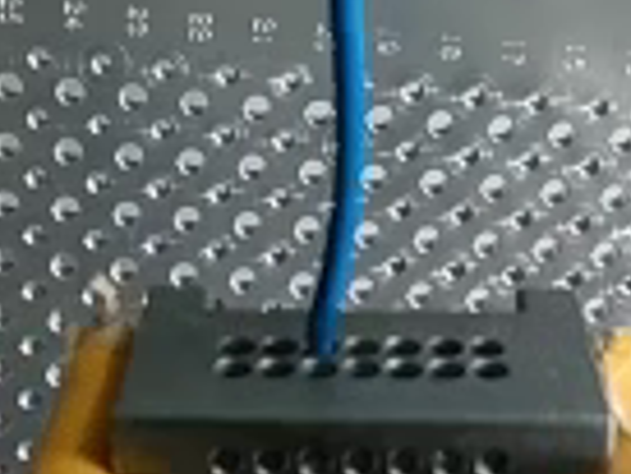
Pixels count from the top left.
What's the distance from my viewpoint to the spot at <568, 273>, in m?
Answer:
0.465
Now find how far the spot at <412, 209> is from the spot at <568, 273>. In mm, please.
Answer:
58
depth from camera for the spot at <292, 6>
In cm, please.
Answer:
43.4
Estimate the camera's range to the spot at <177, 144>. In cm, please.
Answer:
45.0
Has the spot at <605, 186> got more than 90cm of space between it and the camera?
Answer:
no
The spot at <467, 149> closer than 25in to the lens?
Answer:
yes
